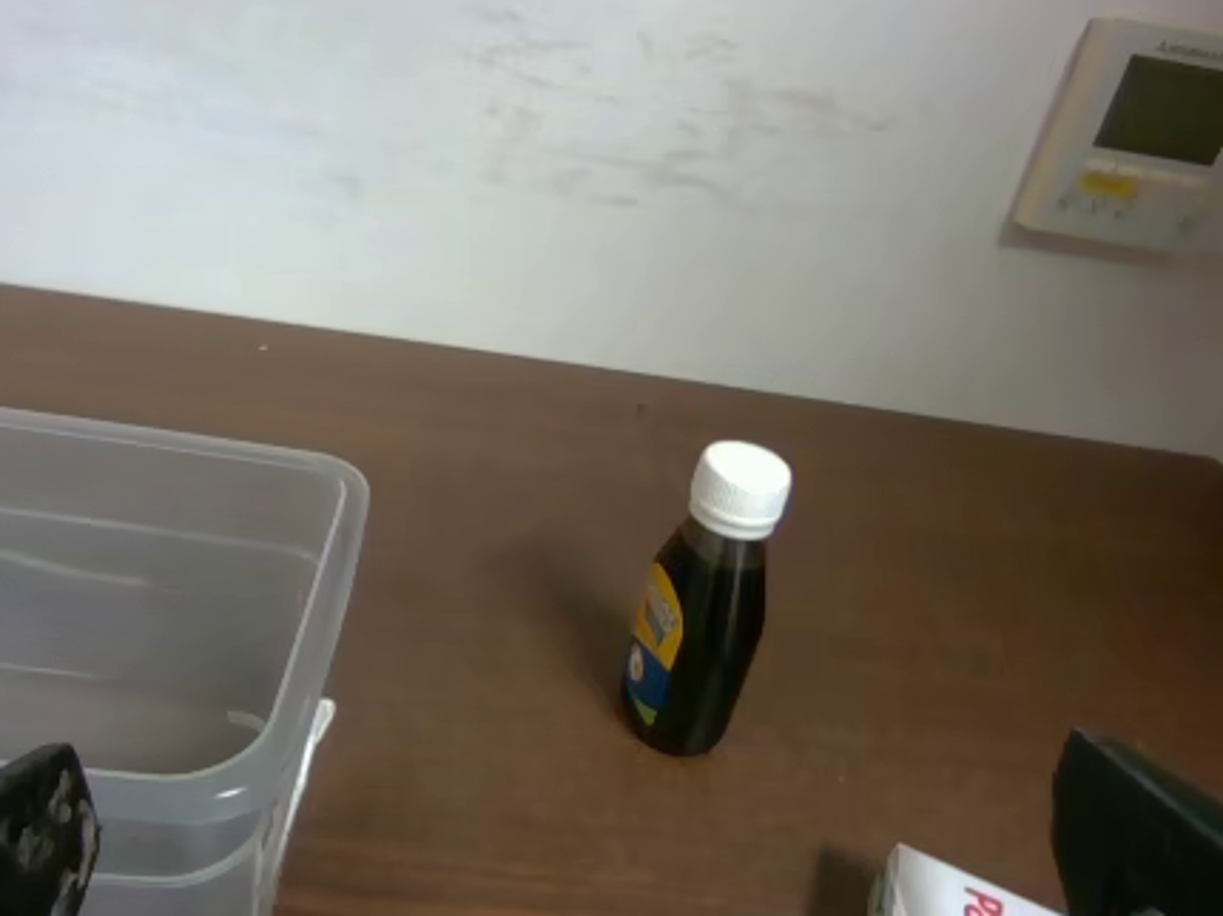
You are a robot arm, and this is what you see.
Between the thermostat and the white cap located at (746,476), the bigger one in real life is the thermostat.
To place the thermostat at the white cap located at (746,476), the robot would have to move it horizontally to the left in the image.
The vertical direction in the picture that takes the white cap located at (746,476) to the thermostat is up.
